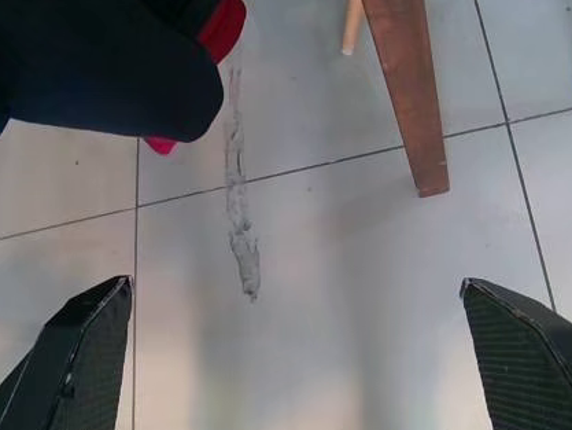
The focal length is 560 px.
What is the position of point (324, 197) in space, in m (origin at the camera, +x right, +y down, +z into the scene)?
(0.055, -0.025, 0.812)

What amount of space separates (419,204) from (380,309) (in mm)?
155

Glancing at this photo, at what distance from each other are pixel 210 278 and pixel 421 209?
0.322 metres

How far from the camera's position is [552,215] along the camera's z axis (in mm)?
707

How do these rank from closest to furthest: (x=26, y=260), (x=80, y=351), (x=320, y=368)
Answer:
(x=80, y=351)
(x=320, y=368)
(x=26, y=260)

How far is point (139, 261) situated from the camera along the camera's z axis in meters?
0.875

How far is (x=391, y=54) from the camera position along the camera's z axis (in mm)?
420

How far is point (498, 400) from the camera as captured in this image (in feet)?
0.318

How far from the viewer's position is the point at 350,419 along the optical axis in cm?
69.3

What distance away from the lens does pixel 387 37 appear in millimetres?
399

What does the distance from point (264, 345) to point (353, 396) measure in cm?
14.0

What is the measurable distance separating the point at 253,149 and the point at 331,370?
36.8 centimetres

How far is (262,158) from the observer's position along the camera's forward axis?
871 millimetres

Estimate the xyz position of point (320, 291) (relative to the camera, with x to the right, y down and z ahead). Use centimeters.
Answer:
(4.6, 10.7, 76.2)

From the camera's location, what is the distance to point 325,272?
0.769 metres

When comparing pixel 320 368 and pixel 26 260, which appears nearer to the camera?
pixel 320 368

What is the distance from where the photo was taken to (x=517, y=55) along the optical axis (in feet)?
2.609

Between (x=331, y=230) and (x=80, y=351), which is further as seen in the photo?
(x=331, y=230)

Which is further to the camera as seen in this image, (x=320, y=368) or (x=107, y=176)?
(x=107, y=176)

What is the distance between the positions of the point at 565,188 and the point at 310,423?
0.443 m

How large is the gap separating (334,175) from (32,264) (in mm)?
558

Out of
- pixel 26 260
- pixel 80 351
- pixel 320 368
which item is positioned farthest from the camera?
pixel 26 260

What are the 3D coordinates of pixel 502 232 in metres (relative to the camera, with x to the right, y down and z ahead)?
(0.277, 0.023, 0.717)
